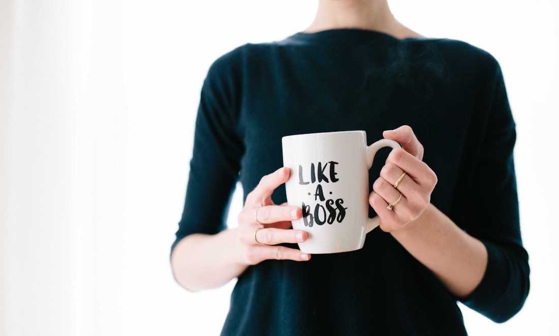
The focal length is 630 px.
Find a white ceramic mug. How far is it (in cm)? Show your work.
Position in the image: (331, 188)
Endpoints: (330, 133), (334, 252)
Size in pixels = √((334 − 330)² + (252 − 133)²) = 119 px
True size ≈ 12.0 cm
Distance = focal length × true size / size in pixels = 630 × 12.0 / 119 = 63.5 cm
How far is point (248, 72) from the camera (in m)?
0.828
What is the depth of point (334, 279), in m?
0.739
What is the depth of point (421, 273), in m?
0.755
